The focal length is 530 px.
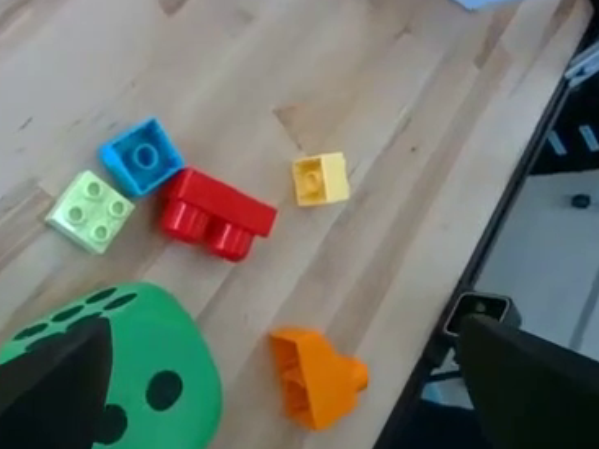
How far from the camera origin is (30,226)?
260mm

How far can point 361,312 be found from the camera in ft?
1.33

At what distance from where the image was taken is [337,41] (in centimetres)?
39.7

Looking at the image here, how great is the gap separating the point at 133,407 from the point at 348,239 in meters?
0.22

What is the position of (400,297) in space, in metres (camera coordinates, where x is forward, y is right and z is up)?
(0.432, 0.079, -0.059)

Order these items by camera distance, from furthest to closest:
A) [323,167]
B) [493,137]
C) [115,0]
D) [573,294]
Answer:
[573,294] > [493,137] > [323,167] > [115,0]

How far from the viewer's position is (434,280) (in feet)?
1.50

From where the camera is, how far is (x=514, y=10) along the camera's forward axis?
21.39 inches

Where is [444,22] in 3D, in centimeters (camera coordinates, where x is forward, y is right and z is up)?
(47.6, 12.3, 17.4)

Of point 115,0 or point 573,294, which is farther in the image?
point 573,294

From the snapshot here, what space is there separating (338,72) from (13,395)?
0.36m

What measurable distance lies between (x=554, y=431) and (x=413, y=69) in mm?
402

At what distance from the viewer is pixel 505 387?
0.09 meters

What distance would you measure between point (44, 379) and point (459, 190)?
0.45 meters

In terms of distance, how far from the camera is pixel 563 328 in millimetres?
2210

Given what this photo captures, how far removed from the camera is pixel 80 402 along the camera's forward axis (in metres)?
0.09

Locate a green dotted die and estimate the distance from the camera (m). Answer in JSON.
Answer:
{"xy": [124, 395], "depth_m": 0.210}

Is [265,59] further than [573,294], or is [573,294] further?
[573,294]
